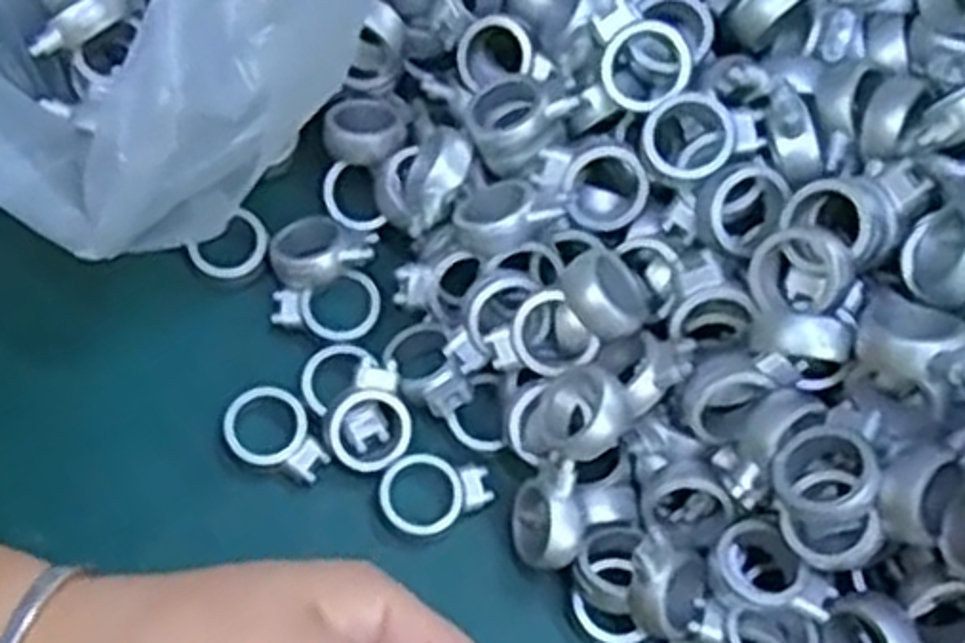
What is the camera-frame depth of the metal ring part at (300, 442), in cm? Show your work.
Edge pixels: (223, 441), (318, 442)
Real size across the view ≈ 2.9 cm
Size in the image = √((318 − 223)² + (442 − 441)²) = 95 px
Focal length ≈ 1210 px
Depth = focal length × real size ÷ size in the image = 1210 × 2.9 ÷ 95 = 36.9 cm
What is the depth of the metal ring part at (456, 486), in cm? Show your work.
Edge pixels: (377, 495), (494, 495)
Real size across the view ≈ 3.6 cm
Size in the image = 494 − 377 = 117 px
Depth = focal length × real size ÷ size in the image = 1210 × 3.6 ÷ 117 = 37.2 cm
